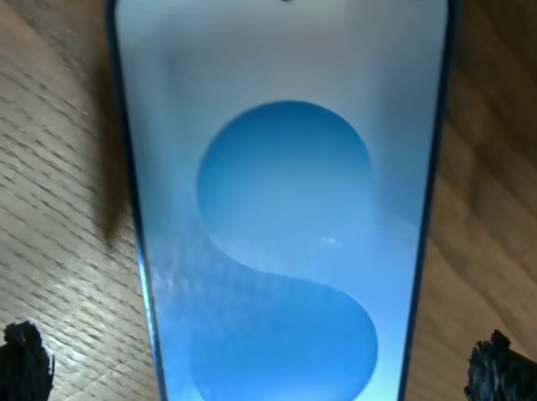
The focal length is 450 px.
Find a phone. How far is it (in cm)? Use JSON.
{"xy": [279, 61], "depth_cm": 10.0}
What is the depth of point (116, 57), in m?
0.097
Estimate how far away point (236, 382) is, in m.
0.133
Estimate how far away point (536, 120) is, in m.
0.119
